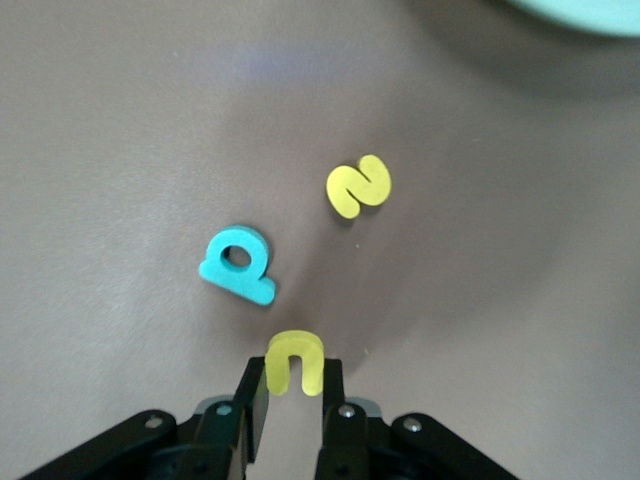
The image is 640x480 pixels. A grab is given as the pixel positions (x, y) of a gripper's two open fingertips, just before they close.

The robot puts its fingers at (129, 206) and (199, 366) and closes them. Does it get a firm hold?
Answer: No

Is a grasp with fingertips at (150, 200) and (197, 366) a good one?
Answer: No

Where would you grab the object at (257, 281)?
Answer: [[223, 309], [273, 208]]

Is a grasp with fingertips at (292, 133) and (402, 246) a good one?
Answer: Yes

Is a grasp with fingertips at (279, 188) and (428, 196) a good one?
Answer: Yes

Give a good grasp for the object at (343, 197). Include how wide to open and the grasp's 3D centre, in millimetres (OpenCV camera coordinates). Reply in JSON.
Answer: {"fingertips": [[336, 135], [377, 232]], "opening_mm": 42, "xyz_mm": [14, -22, 154]}

